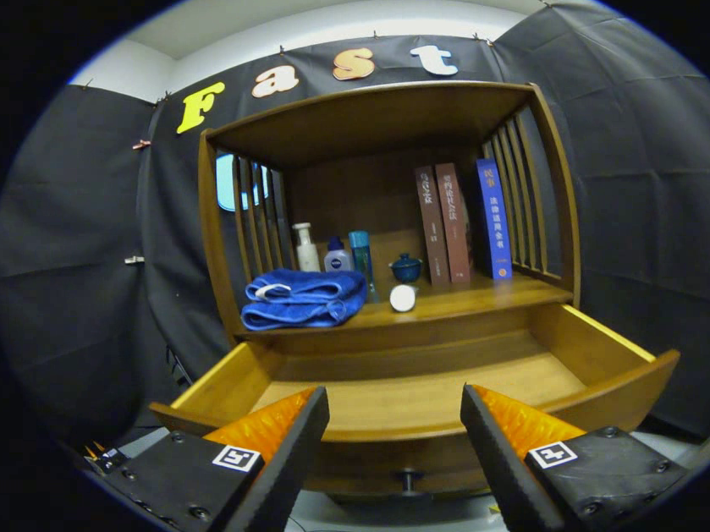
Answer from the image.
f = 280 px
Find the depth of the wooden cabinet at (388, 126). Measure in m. 0.474
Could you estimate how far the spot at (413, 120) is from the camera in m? 0.450
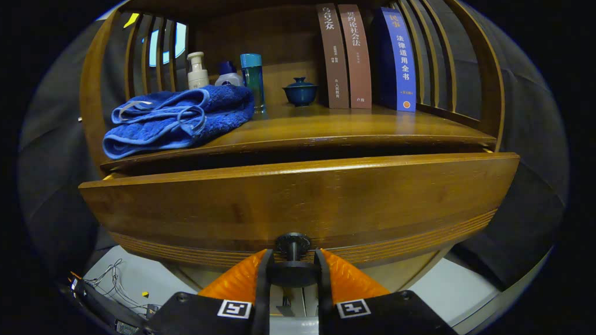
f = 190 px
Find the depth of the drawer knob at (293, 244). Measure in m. 0.128
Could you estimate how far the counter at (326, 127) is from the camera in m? 0.181
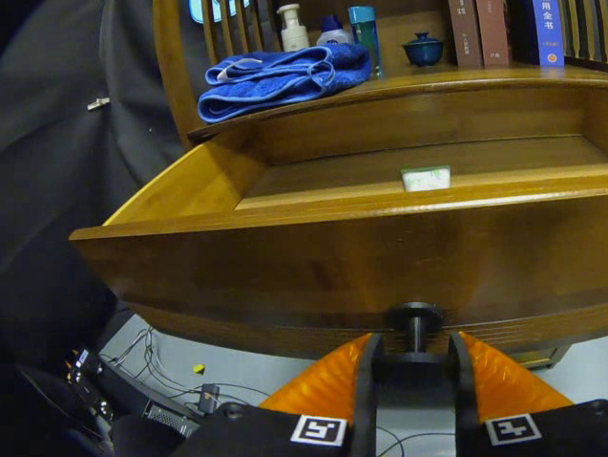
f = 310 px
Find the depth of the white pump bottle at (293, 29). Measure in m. 0.419
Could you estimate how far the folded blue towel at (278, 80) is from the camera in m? 0.290
